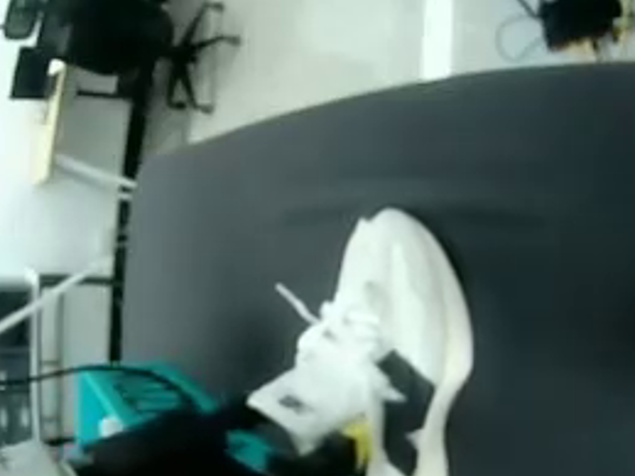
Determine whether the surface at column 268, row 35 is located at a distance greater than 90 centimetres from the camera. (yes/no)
yes

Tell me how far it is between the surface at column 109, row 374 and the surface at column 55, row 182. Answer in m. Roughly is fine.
Best guess: 2.62 metres.

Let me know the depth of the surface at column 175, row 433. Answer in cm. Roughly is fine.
The depth is 28 centimetres.

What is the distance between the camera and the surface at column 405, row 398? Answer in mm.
397 millimetres from the camera.

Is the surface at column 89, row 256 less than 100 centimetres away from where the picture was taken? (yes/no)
no

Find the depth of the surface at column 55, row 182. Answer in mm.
Its depth is about 2942 millimetres.

